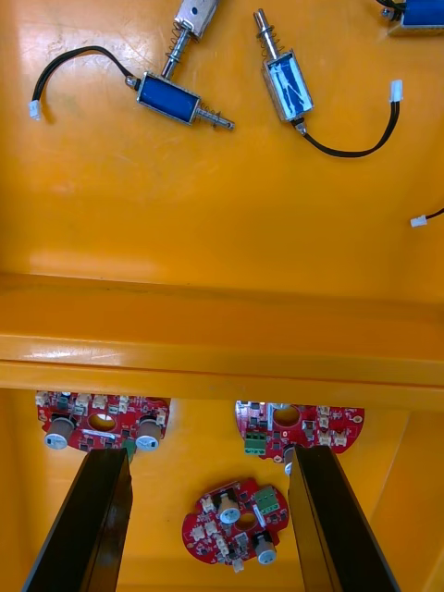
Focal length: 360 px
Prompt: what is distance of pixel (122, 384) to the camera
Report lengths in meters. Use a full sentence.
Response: The camera is separated from pixel (122, 384) by 0.182 m.

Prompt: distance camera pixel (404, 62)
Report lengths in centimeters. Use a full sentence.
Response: Relative to the camera, pixel (404, 62) sits at a depth of 19.0 cm.

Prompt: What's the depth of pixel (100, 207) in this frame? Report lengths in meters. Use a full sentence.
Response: Measured from the camera, pixel (100, 207) is 0.213 m away.

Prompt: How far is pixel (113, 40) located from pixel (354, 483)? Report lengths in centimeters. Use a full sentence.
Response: Pixel (354, 483) lies at a distance from pixel (113, 40) of about 35.4 cm.

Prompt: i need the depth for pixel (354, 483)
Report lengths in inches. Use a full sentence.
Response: The distance from the camera to pixel (354, 483) is 11.8 in.

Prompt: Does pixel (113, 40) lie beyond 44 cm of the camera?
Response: no

